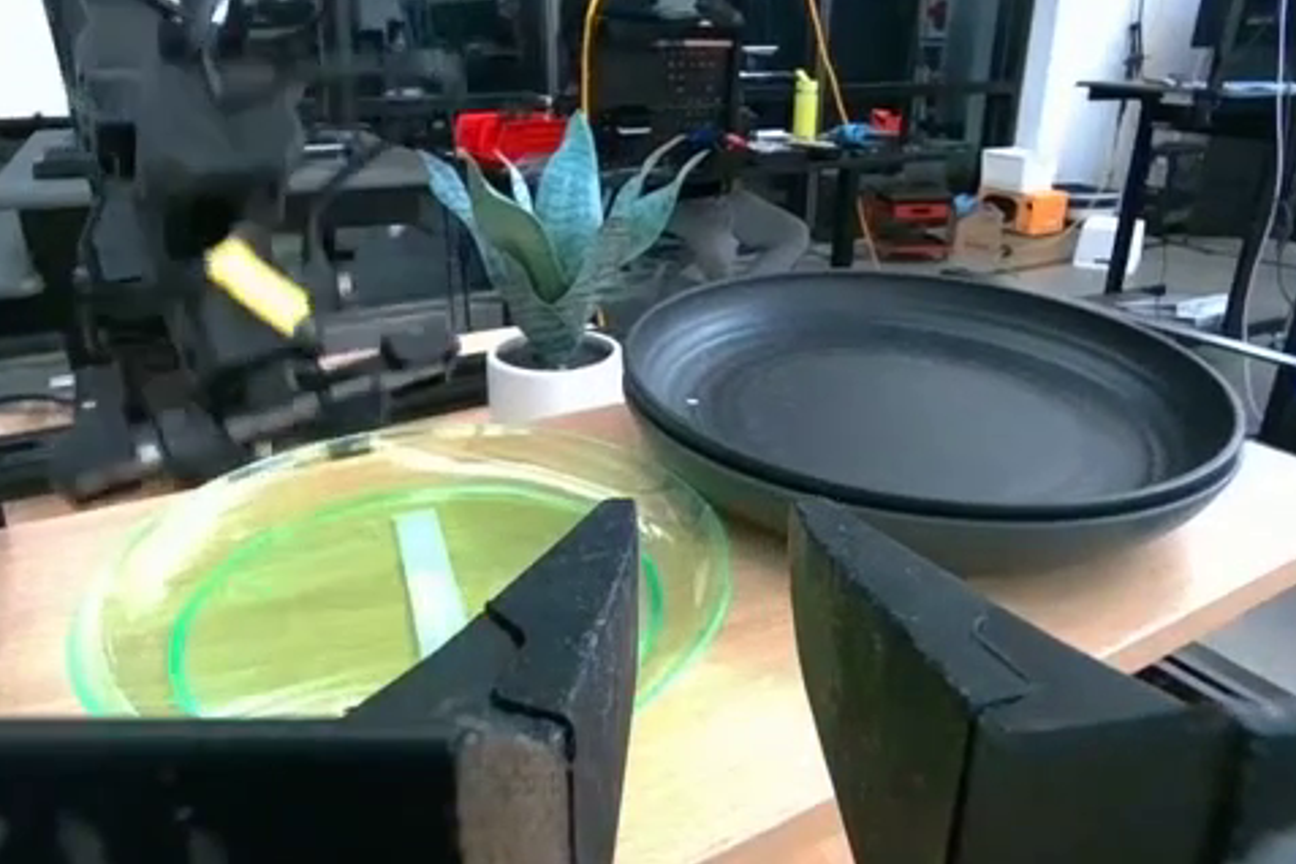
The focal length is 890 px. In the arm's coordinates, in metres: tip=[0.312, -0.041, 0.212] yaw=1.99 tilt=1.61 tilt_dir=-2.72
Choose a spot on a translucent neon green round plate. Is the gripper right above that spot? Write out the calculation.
Translucent neon green round plate: pixel (321, 566)
Spot straight below the gripper: below the image
Offset right in the image ≈ -0.100 m
Offset up in the image ≈ 0.121 m
Image right, in the arm's axes = (cos(yaw), sin(yaw)) = (cos(1.99), sin(1.99)) = (-0.407, 0.913)
Image up, in the arm's axes = (-sin(yaw), cos(yaw)) = (-0.913, -0.407)
Move = offset right × image right + offset up × image up = -0.100 × (-0.407, 0.913) + 0.121 × (-0.913, -0.407) = (-0.070, -0.141) m
New position = tip + move = (0.312, -0.041) + (-0.070, -0.141) = (0.242, -0.182) m
Length of the move = √((-0.070)² + (-0.141)²) = 0.157 m
Lined up (within 0.02 m)? 0.157 ≥ 0.02, so no
